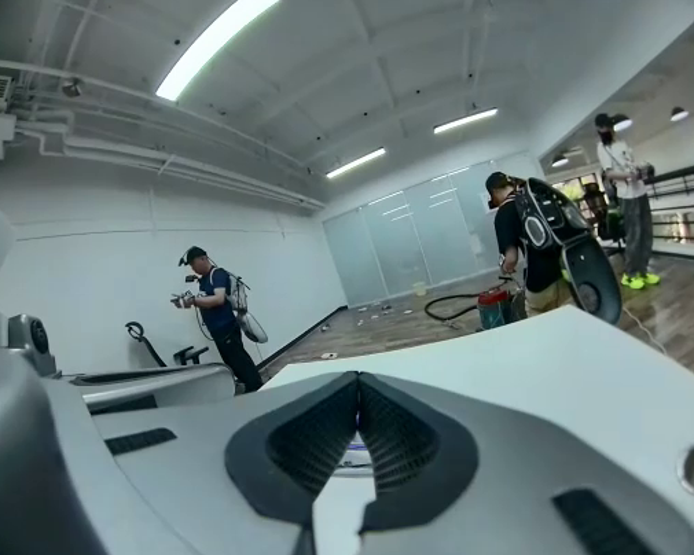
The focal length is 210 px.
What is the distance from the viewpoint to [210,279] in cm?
176.8

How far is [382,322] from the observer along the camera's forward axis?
319.2cm

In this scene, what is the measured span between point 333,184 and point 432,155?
2.423 m

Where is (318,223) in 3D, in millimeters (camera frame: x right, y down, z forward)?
(-739, -1377, 5171)

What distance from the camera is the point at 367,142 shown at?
395.3 cm

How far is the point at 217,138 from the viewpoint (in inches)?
89.58

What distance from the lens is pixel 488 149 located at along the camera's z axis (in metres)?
3.431

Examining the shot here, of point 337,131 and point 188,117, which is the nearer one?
point 188,117

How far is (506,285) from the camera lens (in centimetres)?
268.6

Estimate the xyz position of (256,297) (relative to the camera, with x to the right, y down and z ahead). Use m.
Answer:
(-1.405, 0.311, 3.096)

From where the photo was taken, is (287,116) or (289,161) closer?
(287,116)

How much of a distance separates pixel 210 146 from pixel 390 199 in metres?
3.623

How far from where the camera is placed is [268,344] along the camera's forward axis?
300.7 cm

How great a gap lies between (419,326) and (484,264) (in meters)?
2.481

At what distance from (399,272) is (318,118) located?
3.479m

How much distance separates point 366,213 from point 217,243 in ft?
10.421

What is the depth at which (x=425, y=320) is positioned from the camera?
2630 mm

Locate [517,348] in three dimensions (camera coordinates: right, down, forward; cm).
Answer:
(34.5, 14.7, 33.7)

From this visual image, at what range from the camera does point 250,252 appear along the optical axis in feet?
10.590

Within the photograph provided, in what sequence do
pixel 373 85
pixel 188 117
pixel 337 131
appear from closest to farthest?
pixel 188 117 < pixel 373 85 < pixel 337 131

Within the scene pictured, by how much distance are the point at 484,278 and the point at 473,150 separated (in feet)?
8.994

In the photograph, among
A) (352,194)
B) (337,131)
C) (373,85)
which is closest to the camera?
(373,85)

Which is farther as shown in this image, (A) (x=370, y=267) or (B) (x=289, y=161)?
(A) (x=370, y=267)
